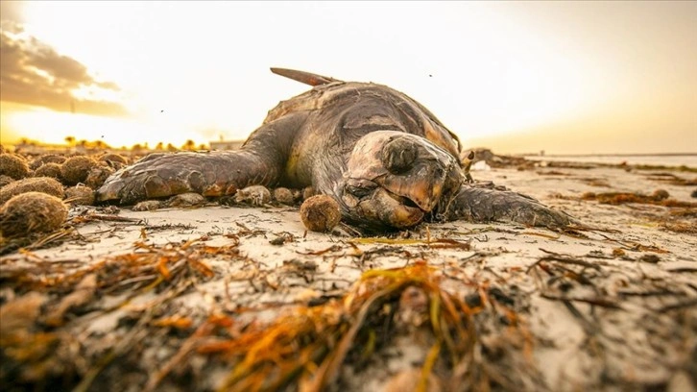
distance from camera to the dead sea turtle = 63 cm.
